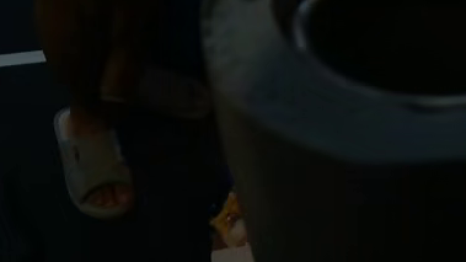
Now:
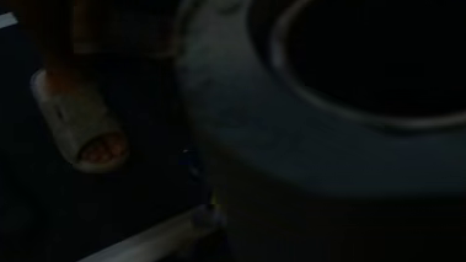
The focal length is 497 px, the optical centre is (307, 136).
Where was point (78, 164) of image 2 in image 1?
[81, 205]
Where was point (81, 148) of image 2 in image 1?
[89, 190]
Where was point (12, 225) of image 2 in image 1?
[6, 255]
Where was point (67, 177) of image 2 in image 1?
[68, 217]
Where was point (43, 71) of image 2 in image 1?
[68, 111]
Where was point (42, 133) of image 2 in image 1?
[54, 169]
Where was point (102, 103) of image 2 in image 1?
[117, 152]
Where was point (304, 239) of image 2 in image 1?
on the gripper
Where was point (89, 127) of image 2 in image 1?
[100, 172]
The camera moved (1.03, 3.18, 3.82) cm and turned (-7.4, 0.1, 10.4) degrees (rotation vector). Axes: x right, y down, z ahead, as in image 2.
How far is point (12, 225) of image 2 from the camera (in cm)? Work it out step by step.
Match in image 1: (6, 255)
Lens distortion: small
With the camera's turn undone = (6, 255) rotated by (7.4, -0.1, -10.4) degrees = (33, 240)
Parallax in x = 33 - 12 = 21 px
Pixels from centre = 33 - 307 = -274 px
Depth = (focal length · move right - pixels from centre · move ahead) / parallax = (497 · 1.03 - (-274) · 3.82) / 21 = (511.91 - (-1046.68)) / 21 = 1558.59 / 21 = 74.2 cm
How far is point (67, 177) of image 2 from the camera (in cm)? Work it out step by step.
Match in image 1: (68, 217)
Lens distortion: small
With the camera's turn undone = (68, 217) rotated by (7.4, -0.1, -10.4) degrees = (84, 193)
Parallax in x = 84 - 67 = 17 px
Pixels from centre = 84 - 307 = -223 px
Depth = (focal length · move right - pixels from centre · move ahead) / parallax = (497 · 1.03 - (-223) · 3.82) / 17 = (511.91 - (-851.86)) / 17 = 1363.77 / 17 = 80.2 cm
